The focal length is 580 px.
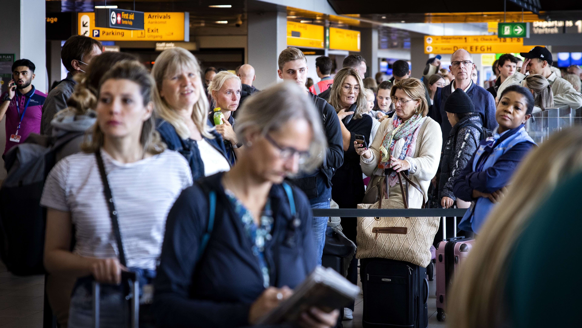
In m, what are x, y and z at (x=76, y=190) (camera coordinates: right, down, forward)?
(-0.78, 0.10, 2.08)

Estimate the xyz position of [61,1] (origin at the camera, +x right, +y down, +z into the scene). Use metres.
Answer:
(-4.76, -3.37, 11.97)

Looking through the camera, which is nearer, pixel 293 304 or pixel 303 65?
pixel 293 304

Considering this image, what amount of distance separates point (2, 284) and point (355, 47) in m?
15.2

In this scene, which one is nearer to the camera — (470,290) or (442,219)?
(470,290)

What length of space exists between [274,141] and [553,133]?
0.69 meters

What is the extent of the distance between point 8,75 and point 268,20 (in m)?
7.04

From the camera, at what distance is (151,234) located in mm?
2117

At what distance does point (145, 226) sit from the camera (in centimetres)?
211

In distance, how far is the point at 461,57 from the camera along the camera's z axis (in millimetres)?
6316

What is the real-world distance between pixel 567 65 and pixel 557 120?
718 inches

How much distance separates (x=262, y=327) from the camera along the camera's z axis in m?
1.45

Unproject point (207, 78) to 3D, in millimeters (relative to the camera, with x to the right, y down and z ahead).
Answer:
(-1443, -1480, 10008)

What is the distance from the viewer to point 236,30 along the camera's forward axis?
16.1m

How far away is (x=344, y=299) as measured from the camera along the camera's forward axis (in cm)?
144

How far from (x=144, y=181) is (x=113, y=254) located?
0.29 m

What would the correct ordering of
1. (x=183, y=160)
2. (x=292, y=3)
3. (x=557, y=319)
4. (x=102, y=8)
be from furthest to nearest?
1. (x=292, y=3)
2. (x=102, y=8)
3. (x=183, y=160)
4. (x=557, y=319)

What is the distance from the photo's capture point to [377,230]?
4219 mm

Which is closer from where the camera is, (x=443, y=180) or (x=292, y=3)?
(x=443, y=180)

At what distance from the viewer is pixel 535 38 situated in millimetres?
18234

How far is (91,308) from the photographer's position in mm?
2031

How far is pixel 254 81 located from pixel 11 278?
29.8 feet

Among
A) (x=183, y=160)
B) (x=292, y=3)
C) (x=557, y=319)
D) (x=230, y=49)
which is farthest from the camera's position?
(x=230, y=49)
